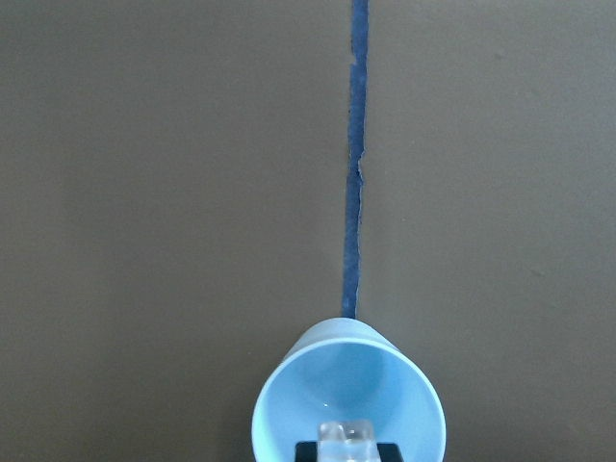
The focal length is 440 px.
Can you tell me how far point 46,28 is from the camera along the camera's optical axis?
0.854 feet

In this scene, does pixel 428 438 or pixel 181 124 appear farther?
pixel 181 124

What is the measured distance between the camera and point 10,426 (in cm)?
27.0

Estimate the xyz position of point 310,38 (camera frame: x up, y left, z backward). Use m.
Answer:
(0.109, -0.001, -0.255)

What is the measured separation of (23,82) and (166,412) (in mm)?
214

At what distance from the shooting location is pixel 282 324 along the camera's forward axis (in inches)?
10.30

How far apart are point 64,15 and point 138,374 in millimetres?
216

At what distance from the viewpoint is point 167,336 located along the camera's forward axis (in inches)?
10.41

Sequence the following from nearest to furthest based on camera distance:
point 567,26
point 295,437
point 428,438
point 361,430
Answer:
point 361,430, point 428,438, point 295,437, point 567,26

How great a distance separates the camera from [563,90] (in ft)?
0.824

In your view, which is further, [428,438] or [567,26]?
[567,26]

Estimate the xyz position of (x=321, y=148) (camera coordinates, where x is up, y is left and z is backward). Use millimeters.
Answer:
(47, -7, -257)

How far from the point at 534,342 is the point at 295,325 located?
0.138 metres

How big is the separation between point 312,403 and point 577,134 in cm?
21.4

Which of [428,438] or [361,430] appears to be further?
[428,438]

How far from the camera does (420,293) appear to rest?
0.258 m

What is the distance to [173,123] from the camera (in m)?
0.260

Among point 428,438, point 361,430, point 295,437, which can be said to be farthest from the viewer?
point 295,437

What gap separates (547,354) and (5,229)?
32.8 centimetres

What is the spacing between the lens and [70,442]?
269 millimetres

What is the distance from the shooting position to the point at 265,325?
0.262 m

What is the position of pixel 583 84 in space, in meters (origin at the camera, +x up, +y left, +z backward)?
(0.082, -0.155, -0.251)

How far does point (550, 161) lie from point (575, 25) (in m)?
0.077
